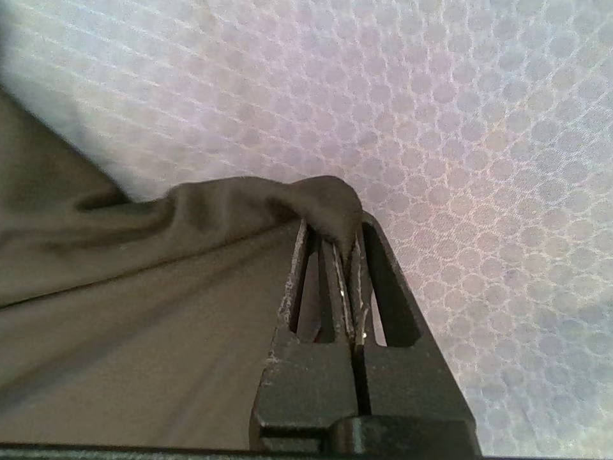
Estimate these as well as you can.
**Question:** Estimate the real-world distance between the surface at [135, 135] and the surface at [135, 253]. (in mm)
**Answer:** 43mm.

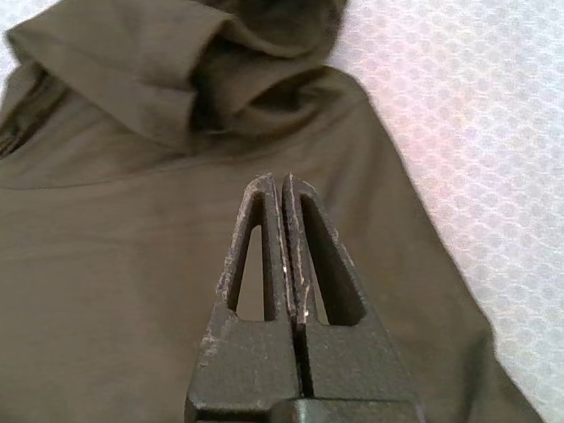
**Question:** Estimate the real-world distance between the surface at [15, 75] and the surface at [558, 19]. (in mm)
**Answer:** 252mm.

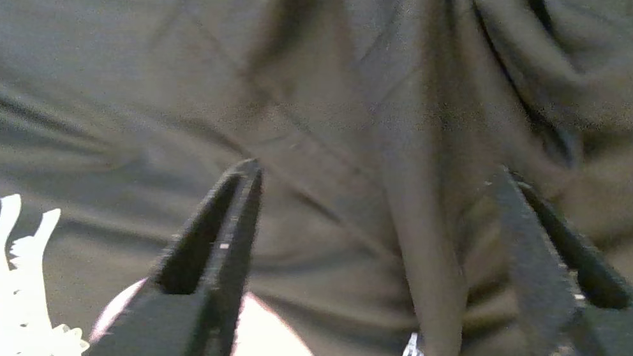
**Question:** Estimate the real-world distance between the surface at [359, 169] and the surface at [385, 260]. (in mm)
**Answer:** 36mm.

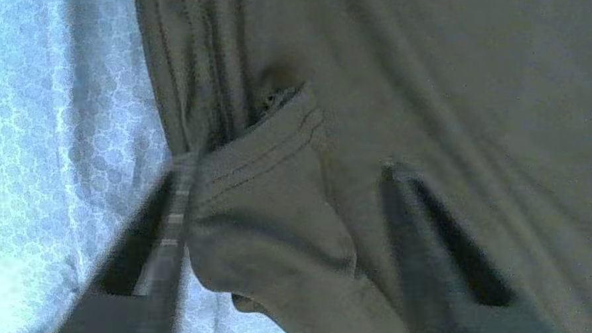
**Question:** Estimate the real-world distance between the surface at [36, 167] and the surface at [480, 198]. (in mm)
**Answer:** 217mm.

